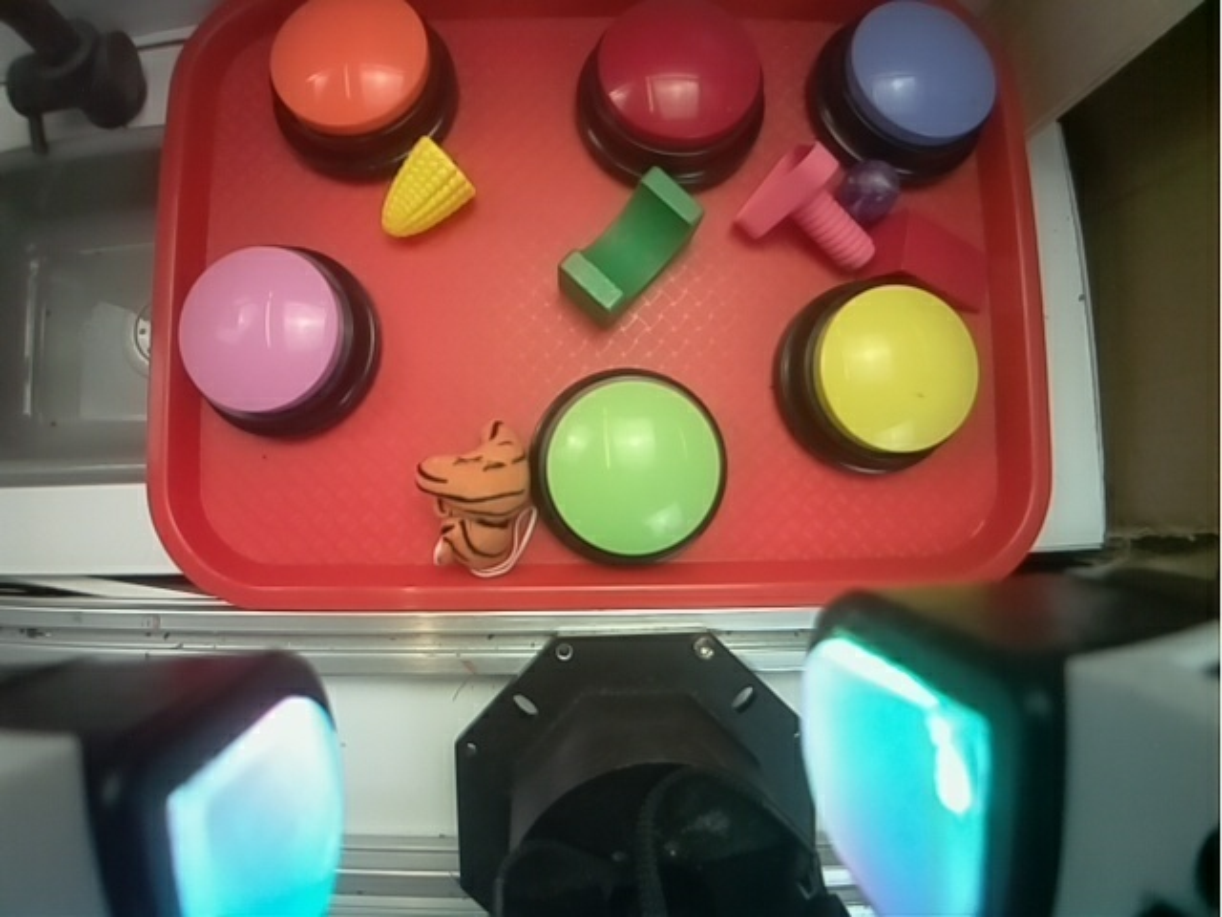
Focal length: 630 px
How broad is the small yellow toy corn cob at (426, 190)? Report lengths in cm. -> about 2.7 cm
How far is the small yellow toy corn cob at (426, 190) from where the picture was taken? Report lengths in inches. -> about 10.4 in
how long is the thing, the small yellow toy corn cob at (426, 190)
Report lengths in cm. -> about 4.2 cm
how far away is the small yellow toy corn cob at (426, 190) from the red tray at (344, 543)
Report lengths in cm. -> about 15.7 cm
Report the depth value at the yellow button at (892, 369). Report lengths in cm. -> about 25.6 cm
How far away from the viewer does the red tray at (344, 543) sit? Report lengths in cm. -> about 27.8 cm
